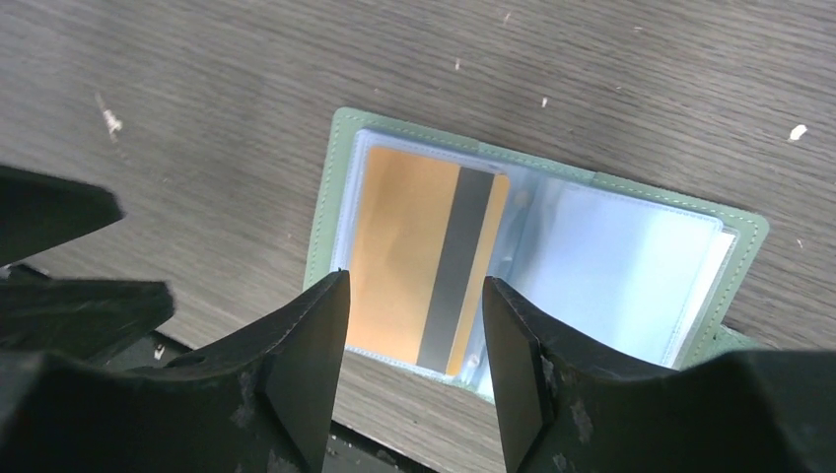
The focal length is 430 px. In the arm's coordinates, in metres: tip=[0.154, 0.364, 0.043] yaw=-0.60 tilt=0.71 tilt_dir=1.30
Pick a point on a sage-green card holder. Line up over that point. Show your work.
Sage-green card holder: pixel (448, 209)
Going straight down, the gripper lands at: (427, 268)
Gap right in the image: about 0.008 m
Gap up in the image: about 0.024 m
Image right, in the arm's axes = (cos(yaw), sin(yaw)) = (cos(-0.60), sin(-0.60)) = (0.825, -0.565)
Image up, in the arm's axes = (-sin(yaw), cos(yaw)) = (0.565, 0.825)
Move = gap right * image right + gap up * image up = 0.008 * (0.825, -0.565) + 0.024 * (0.565, 0.825) = (0.020, 0.015) m
Goal = tip + move = (0.154, 0.364) + (0.020, 0.015) = (0.174, 0.379) m
Distance to move = sqrt(0.020^2 + 0.015^2) = 0.025 m
Already lined up (within 0.02 m)? 0.025 >= 0.02, so no
